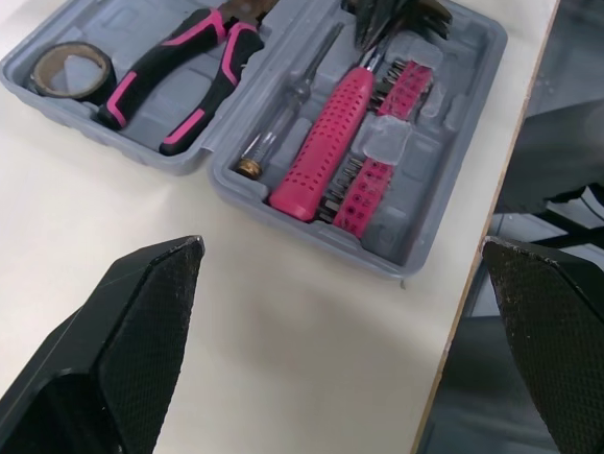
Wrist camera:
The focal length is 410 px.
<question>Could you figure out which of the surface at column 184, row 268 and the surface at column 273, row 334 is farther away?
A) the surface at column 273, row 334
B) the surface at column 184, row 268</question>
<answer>A</answer>
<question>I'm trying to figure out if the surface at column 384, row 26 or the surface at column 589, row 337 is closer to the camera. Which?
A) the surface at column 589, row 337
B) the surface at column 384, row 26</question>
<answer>A</answer>
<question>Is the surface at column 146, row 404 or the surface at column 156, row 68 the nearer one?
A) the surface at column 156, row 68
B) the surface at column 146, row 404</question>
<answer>B</answer>
